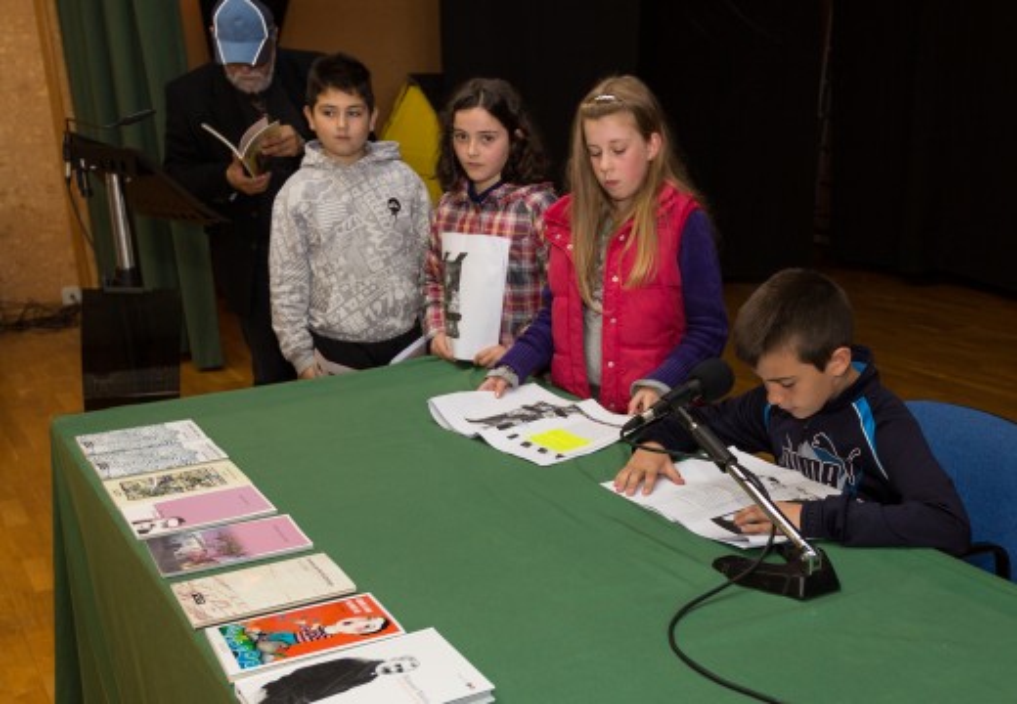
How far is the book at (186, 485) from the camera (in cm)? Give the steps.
Edges: (108, 495), (242, 471)
Physical size ~ 22.5 cm
Apparent size = sqrt((242 - 108)**2 + (495 - 471)**2) = 136 px
Focal length ~ 1010 px
Depth = focal length * physical size / apparent size = 1010 * 22.5 / 136 = 167.1 cm
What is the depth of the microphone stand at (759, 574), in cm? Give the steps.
Edges: (675, 410), (840, 590)
Physical size ~ 30.3 cm
Apparent size = sqrt((840 - 675)**2 + (590 - 410)**2) = 244 px
Depth = focal length * physical size / apparent size = 1010 * 30.3 / 244 = 125.4 cm
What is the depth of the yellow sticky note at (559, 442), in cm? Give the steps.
Edges: (530, 438), (589, 444)
Physical size ~ 10.6 cm
Apparent size = sqrt((589 - 530)**2 + (444 - 438)**2) = 59 px
Depth = focal length * physical size / apparent size = 1010 * 10.6 / 59 = 181.5 cm
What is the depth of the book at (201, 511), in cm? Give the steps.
Edges: (128, 523), (265, 497)
Physical size ~ 21.6 cm
Apparent size = sqrt((265 - 128)**2 + (523 - 497)**2) = 139 px
Depth = focal length * physical size / apparent size = 1010 * 21.6 / 139 = 156.9 cm
